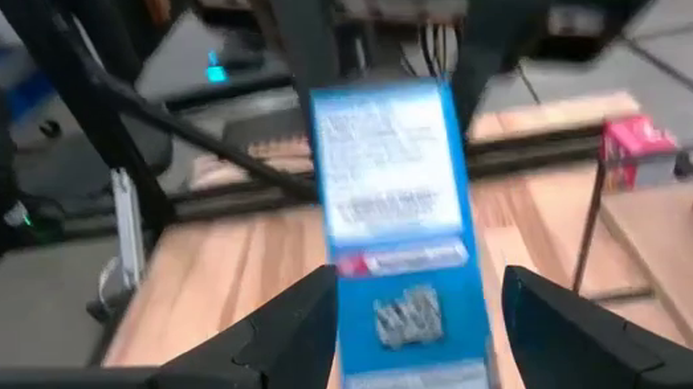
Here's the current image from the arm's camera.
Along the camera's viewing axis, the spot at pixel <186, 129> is 60.6 centimetres out.
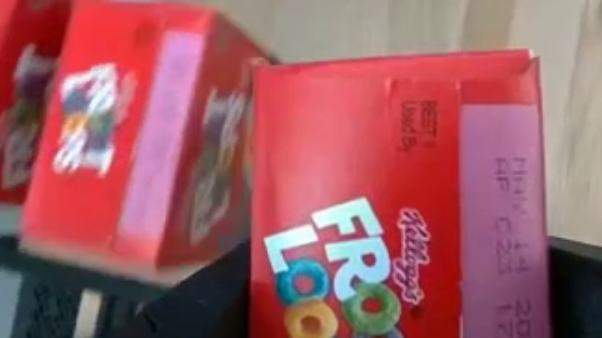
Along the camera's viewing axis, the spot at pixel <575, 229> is 38.3 centimetres out.
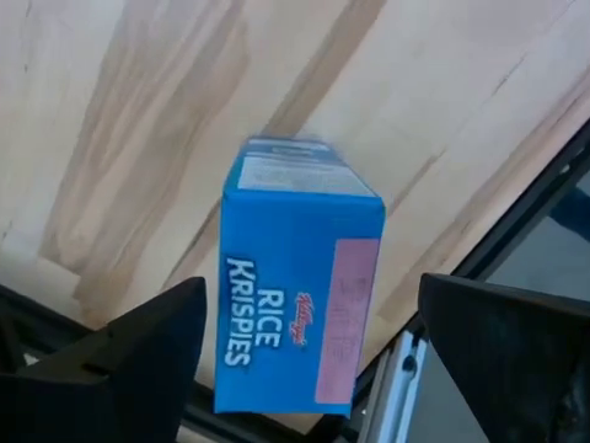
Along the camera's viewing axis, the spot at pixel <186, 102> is 20.4 centimetres out.
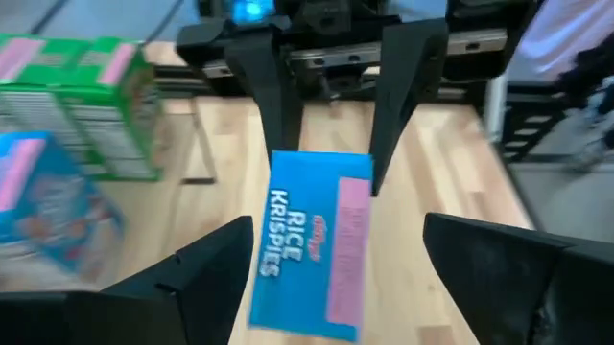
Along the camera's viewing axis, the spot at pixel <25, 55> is 25.1 centimetres out.
